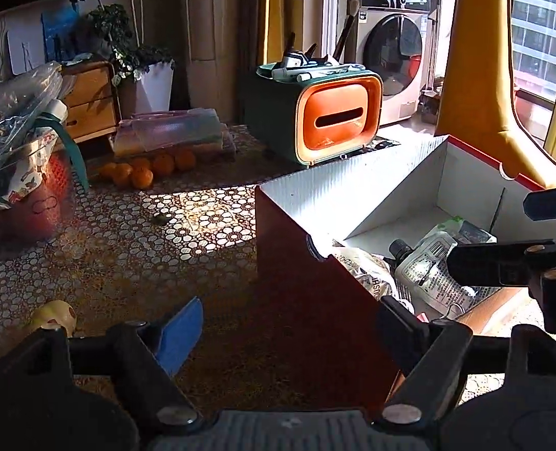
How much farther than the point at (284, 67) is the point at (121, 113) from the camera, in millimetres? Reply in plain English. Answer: 1098 mm more distance.
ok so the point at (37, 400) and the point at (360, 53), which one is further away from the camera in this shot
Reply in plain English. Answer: The point at (360, 53), it's more distant.
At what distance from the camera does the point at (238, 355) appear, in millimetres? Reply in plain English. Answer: Close to 329 mm.
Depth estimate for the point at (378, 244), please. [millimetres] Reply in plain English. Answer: Somewhere near 450 mm.
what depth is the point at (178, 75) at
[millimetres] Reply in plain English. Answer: It's roughly 1830 mm from the lens.
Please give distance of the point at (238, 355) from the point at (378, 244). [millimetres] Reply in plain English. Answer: Around 219 mm, point to point.
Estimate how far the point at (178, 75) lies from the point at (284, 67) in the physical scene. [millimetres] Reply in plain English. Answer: That's roughly 1453 mm.
